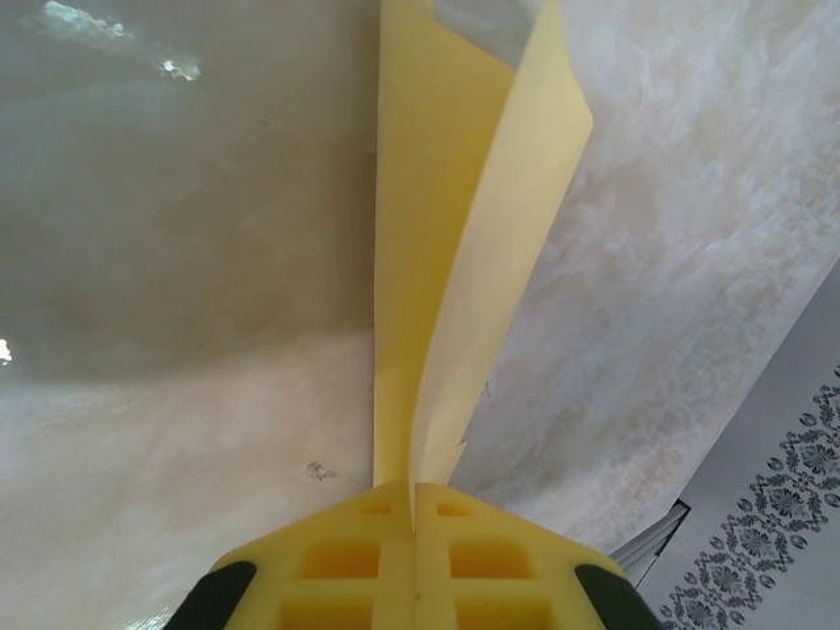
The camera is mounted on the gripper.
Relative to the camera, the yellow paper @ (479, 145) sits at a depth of 10.7 cm.
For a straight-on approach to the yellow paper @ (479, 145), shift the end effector 1.3 cm right and 5.7 cm up.
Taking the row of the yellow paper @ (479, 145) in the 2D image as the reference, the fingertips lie below it.
